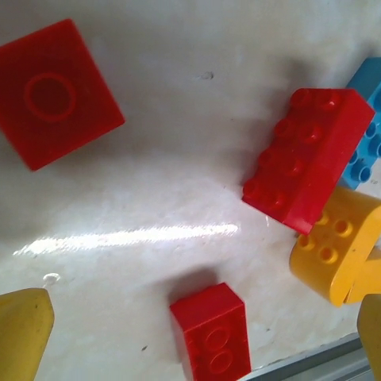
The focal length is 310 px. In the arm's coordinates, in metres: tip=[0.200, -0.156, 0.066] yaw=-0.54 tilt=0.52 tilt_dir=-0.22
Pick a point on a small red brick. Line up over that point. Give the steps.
Small red brick: at (210, 337)
Where the gripper would land: (148, 237)
Gap right in the image ≈ 0.020 m
Gap up in the image ≈ -0.046 m
Image right, in the arm's axes = (cos(yaw), sin(yaw)) = (cos(-0.54), sin(-0.54)) = (0.858, -0.514)
Image up, in the arm's axes = (-sin(yaw), cos(yaw)) = (0.514, 0.858)
Move = gap right × image right + gap up × image up = 0.020 × (0.858, -0.514) + (-0.046) × (0.514, 0.858) = (-0.006, -0.050) m
New position = tip + move = (0.200, -0.156) + (-0.006, -0.050) = (0.194, -0.206) m
Distance to move = √((-0.006)² + (-0.050)²) = 0.050 m
Lined up before the move (within 0.02 m)? 0.050 ≥ 0.02, so no
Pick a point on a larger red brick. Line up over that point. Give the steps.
Larger red brick: at (308, 159)
Where the gripper would land: (148, 237)
Gap right in the image ≈ 0.061 m
Gap up in the image ≈ 0.036 m
Image right, in the arm's axes = (cos(yaw), sin(yaw)) = (cos(-0.54), sin(-0.54)) = (0.858, -0.514)
Image up, in the arm's axes = (-sin(yaw), cos(yaw)) = (0.514, 0.858)
Move = gap right × image right + gap up × image up = 0.061 × (0.858, -0.514) + 0.036 × (0.514, 0.858) = (0.071, 0.000) m
New position = tip + move = (0.200, -0.156) + (0.071, 0.000) = (0.271, -0.156) m
Distance to move = √(0.071² + 0.000²) = 0.071 m
Lined up before the move (within 0.02 m)? 0.071 ≥ 0.02, so no
